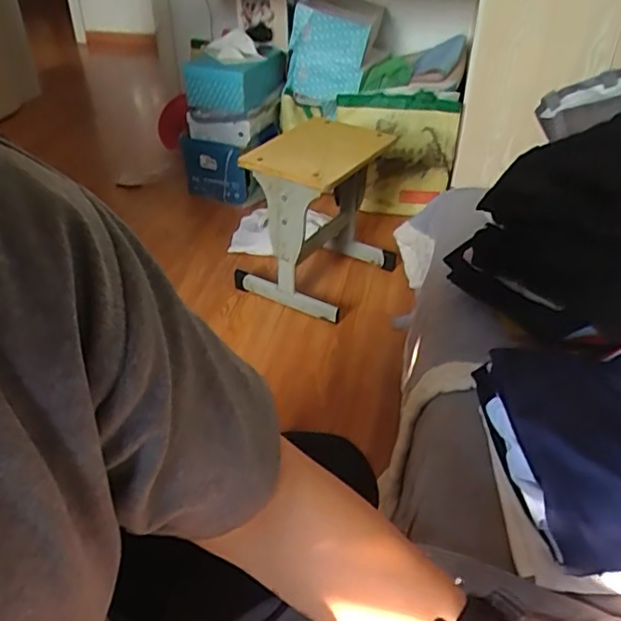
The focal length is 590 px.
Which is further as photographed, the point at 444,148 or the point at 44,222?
the point at 444,148

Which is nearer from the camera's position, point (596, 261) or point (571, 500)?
point (571, 500)

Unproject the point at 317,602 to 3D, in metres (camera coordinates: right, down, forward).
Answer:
(0.004, 0.175, 0.353)

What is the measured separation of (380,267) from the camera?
5.518 ft

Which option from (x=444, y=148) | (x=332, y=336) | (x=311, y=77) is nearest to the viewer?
(x=332, y=336)

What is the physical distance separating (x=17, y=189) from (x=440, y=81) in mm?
1674

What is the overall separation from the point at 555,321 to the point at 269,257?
108.2cm

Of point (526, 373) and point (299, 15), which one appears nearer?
point (526, 373)

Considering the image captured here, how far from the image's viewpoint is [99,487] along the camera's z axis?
0.801ft

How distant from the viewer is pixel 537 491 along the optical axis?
519mm

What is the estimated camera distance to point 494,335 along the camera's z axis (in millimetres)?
774

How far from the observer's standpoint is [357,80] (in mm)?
1839

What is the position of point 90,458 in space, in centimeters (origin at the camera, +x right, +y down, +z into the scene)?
(-8.7, 5.8, 23.2)

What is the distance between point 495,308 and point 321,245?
1.041 meters

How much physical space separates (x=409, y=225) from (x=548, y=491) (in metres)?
0.879

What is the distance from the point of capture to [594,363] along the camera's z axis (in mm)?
633

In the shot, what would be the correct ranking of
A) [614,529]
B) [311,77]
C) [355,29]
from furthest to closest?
[311,77] > [355,29] > [614,529]

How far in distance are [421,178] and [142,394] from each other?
163.2 cm

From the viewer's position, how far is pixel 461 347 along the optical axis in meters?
0.837

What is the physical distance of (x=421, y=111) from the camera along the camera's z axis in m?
1.675

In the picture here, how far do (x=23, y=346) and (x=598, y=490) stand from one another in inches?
17.72

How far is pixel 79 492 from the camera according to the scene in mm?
241

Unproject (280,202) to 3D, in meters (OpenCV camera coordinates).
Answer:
(-0.069, -0.249, 1.354)
